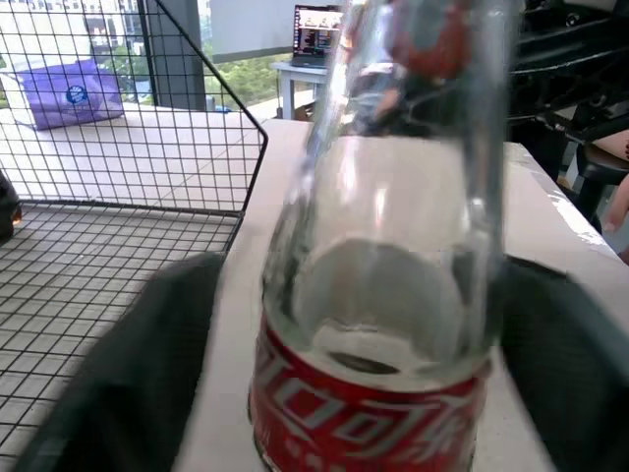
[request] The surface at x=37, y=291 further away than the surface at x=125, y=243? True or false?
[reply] false
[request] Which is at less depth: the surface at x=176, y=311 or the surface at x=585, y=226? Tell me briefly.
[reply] The surface at x=176, y=311 is nearer.
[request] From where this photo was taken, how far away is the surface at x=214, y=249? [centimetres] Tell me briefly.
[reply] Around 27.8cm.
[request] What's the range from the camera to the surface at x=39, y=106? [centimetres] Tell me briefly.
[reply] Roughly 48.4cm from the viewpoint.
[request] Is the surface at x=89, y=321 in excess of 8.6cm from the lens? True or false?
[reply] true
